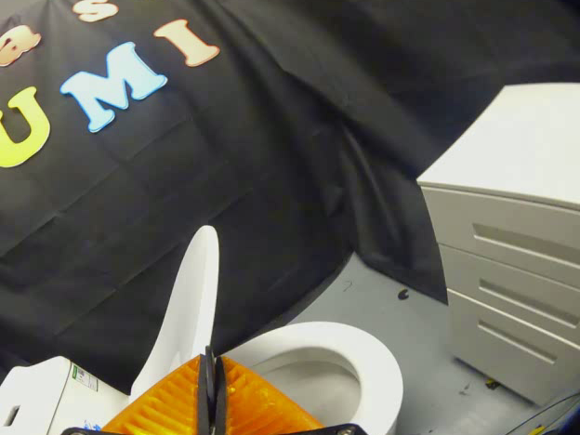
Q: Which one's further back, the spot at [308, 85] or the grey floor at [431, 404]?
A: The spot at [308, 85] is the farther one.
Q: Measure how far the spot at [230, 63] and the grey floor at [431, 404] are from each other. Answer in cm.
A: About 155.9 centimeters, straight-line.
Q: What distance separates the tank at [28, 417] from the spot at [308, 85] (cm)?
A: About 134.3 centimeters.
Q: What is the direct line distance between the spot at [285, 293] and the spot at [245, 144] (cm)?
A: Close to 74.2 centimeters.
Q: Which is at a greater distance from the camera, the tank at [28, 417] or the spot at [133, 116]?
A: The spot at [133, 116].
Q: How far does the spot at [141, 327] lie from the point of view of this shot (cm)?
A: I'd estimate 99.8 centimeters.
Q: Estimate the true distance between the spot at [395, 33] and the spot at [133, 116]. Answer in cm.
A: Around 97.6 centimeters, point to point.
